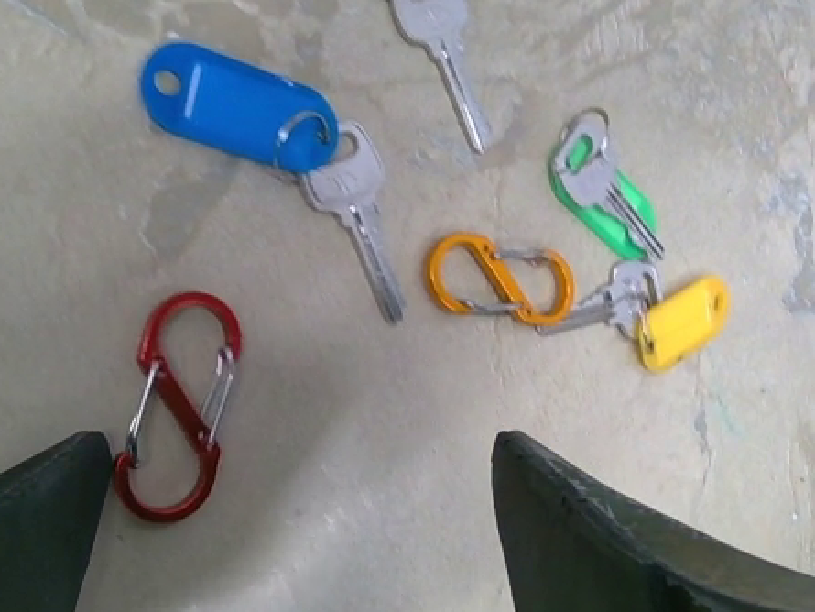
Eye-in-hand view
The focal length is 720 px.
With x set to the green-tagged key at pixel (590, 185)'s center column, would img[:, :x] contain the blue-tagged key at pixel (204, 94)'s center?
yes
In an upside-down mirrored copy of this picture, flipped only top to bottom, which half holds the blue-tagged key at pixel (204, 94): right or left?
left
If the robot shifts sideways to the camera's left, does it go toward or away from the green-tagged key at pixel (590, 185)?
away from
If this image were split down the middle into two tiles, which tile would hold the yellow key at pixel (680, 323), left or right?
right
